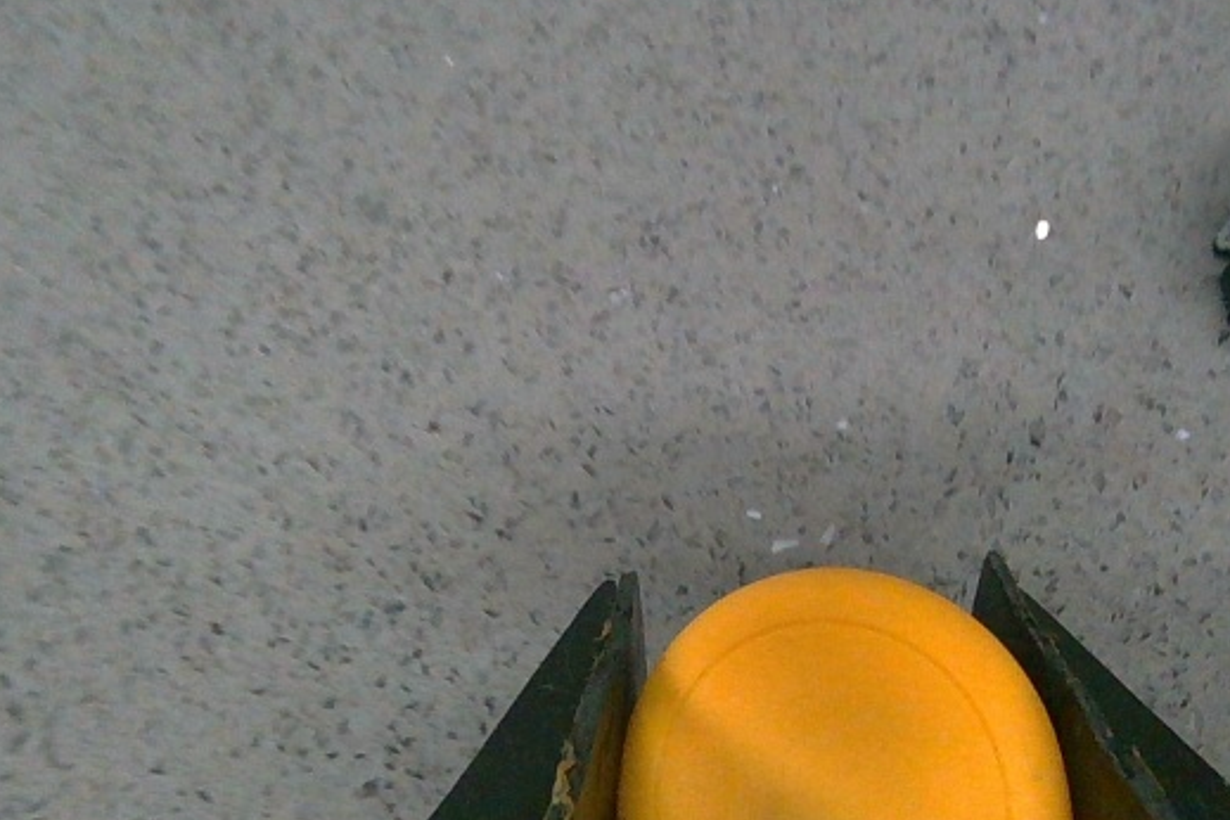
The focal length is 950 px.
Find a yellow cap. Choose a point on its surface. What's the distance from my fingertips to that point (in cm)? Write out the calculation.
Where the fingertips would meet: at (788, 599), depth ≈ 10.2 cm
Yellow cap: at (844, 788), depth ≈ 7.3 cm
Forward = object depth - fingertip depth = 7.3 - 10.2 = -2.9 cm
Right of the fingertips ≈ 0.2 cm
Down from the fingertips ≈ 0.9 cm
Straight-line distance = sqrt(forward^2 + right^2 + down^2) = sqrt((-2.9)^2 + 0.2^2 + 0.9^2) = 3.0 cm
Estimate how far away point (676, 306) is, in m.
0.194
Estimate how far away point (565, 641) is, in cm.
8.4
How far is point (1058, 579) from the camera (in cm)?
16.7
